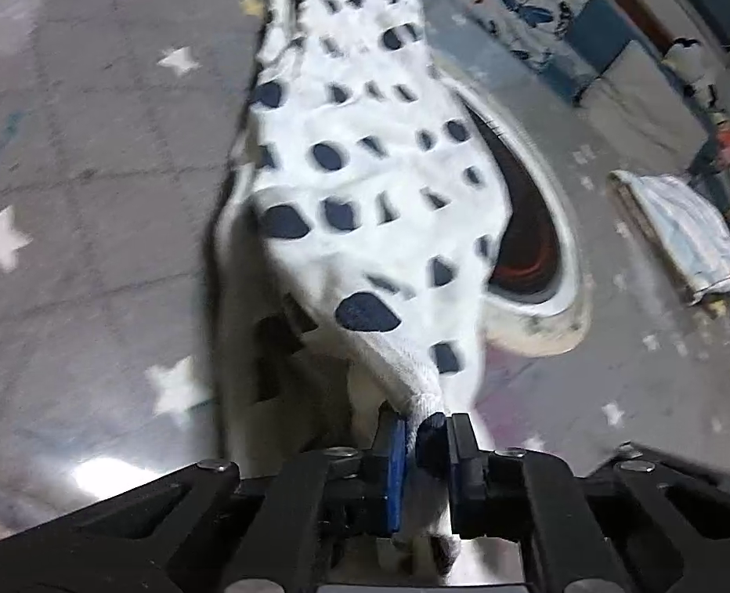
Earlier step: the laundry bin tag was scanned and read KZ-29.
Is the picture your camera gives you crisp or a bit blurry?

A bit blurry

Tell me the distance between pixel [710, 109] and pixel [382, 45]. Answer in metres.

roughly 2.44 m

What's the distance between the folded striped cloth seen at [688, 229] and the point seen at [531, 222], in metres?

roughly 0.35 m

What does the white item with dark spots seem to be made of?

Fabric

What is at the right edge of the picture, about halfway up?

A folded striped cloth

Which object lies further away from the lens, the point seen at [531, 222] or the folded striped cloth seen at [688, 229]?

the folded striped cloth

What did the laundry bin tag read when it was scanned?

KZ-29

